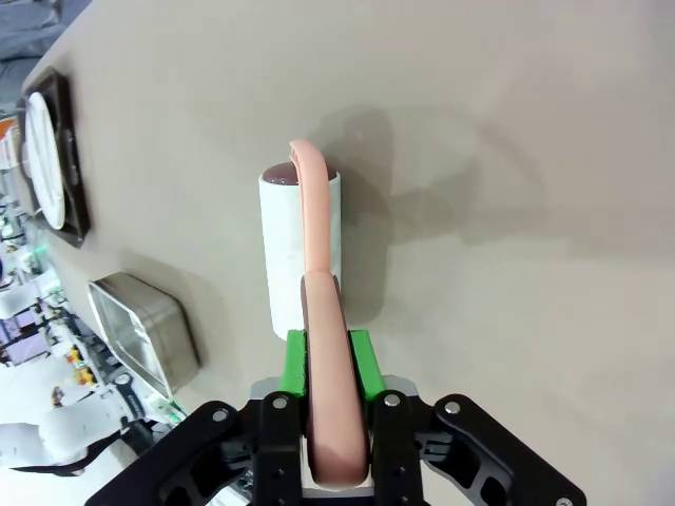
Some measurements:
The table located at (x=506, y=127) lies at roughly 15.8 centimeters from the camera.
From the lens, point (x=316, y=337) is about 13.8 centimeters away.
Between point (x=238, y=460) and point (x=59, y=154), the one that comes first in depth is point (x=238, y=460).
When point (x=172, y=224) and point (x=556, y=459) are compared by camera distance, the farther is point (x=172, y=224).
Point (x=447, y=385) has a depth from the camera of 23.6 centimeters.
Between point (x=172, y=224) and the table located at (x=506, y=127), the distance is 30.7 centimeters.
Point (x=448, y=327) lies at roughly 21.9 centimeters from the camera.
